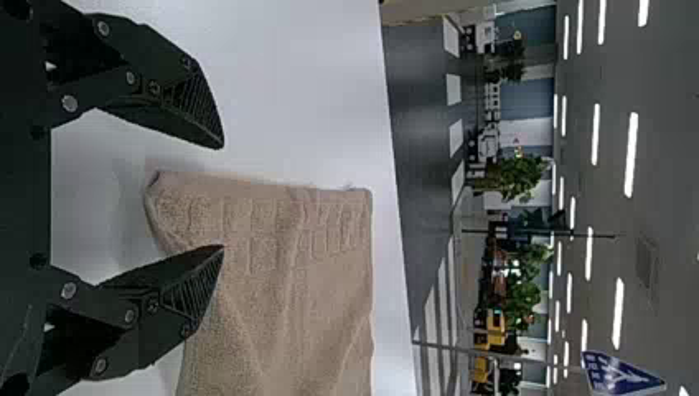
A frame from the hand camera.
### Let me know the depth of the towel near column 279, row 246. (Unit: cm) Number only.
30.7

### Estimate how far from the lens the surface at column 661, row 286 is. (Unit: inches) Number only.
161.8

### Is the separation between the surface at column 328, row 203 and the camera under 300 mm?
no

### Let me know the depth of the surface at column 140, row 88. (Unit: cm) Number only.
14.9

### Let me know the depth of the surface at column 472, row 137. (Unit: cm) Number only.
833.2

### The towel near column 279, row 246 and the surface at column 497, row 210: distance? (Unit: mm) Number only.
9002

